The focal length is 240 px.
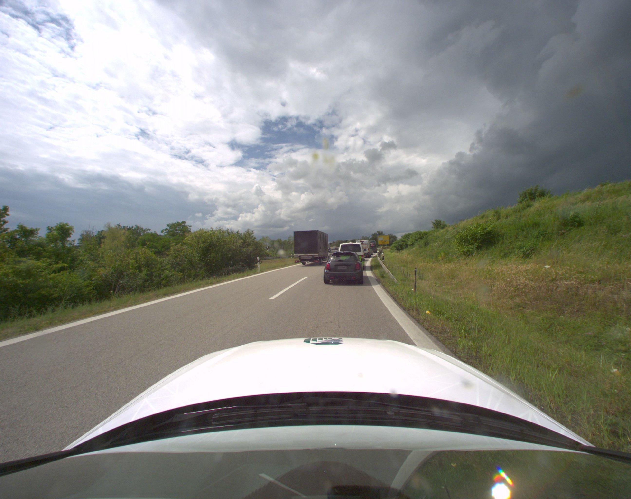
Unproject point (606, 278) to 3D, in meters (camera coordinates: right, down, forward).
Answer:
(6.53, 0.67, 5.38)

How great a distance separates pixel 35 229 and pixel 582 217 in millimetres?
28854

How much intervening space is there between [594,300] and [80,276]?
18305mm

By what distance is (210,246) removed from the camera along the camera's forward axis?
20162 millimetres

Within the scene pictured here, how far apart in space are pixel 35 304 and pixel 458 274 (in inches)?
662

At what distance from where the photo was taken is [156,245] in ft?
176

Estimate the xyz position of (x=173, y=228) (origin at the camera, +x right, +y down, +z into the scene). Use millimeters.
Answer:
(-38936, -5073, 62963)

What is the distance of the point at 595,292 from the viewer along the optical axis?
5.19 meters

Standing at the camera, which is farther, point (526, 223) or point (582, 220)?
point (526, 223)

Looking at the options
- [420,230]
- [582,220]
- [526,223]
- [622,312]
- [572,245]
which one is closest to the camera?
[622,312]

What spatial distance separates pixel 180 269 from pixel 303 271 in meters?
9.52

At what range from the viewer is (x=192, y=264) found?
1994 cm

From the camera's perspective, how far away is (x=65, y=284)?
9946mm

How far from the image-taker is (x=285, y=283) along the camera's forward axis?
10.8m

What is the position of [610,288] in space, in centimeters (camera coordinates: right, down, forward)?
(617, 85, 501)

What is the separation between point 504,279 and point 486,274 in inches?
26.7

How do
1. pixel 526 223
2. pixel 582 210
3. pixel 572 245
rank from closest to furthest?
pixel 572 245
pixel 582 210
pixel 526 223

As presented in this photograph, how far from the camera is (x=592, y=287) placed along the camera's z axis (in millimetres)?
5493

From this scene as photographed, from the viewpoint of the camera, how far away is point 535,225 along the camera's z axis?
14.7 m

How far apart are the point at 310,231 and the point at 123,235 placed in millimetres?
63820

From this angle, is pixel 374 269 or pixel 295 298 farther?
pixel 374 269

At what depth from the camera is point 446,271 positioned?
11412mm

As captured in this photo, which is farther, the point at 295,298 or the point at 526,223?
the point at 526,223
